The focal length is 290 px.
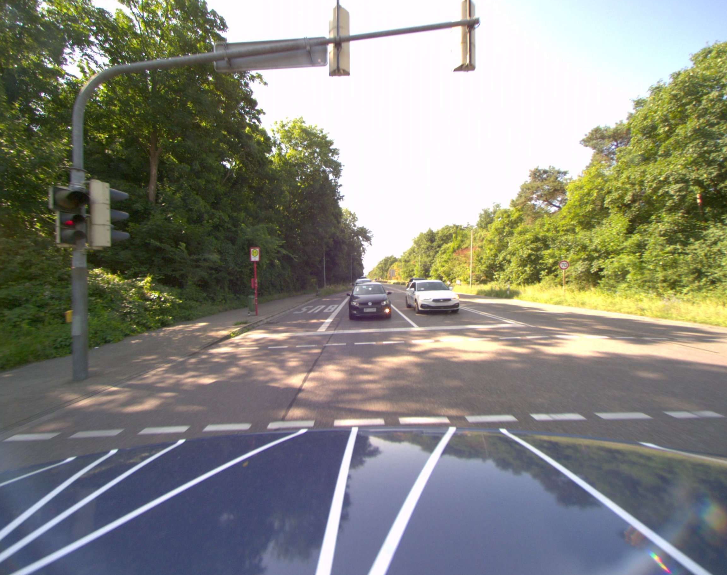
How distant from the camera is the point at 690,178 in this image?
15697mm

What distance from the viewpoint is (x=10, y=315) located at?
753 centimetres

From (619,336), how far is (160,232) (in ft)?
57.9

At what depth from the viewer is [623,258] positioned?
17983 millimetres

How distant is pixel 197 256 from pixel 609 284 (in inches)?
1040

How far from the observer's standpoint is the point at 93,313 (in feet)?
28.9

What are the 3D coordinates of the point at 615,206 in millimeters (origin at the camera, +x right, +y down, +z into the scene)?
(18589, -5991, 21874)

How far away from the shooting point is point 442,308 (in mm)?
11684

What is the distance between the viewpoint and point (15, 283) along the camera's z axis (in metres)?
8.70

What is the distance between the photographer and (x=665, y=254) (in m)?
17.4

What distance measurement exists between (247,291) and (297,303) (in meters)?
3.45

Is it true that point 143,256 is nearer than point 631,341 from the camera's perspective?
No

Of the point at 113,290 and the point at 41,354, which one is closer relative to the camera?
the point at 41,354

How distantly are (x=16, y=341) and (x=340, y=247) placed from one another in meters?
39.1

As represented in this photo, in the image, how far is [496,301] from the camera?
20.5 m

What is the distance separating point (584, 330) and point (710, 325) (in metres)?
4.78

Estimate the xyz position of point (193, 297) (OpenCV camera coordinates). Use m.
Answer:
(-8.42, 0.46, 13.94)

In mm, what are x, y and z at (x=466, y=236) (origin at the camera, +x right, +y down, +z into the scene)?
(19678, -9909, 56026)

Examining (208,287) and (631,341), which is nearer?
(631,341)

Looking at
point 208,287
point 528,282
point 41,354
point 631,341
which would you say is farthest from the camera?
point 528,282

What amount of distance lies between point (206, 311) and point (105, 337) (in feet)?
18.5

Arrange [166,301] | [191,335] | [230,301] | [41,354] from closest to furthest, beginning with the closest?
[41,354] < [191,335] < [166,301] < [230,301]

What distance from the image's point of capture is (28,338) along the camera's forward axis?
6.70 m
